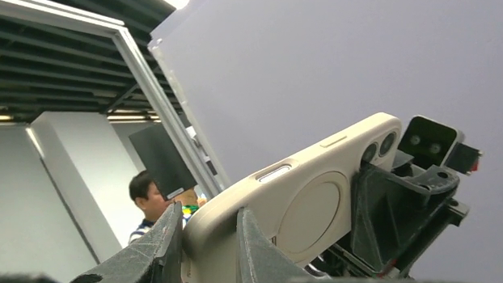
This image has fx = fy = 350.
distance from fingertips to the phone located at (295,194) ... 40 mm
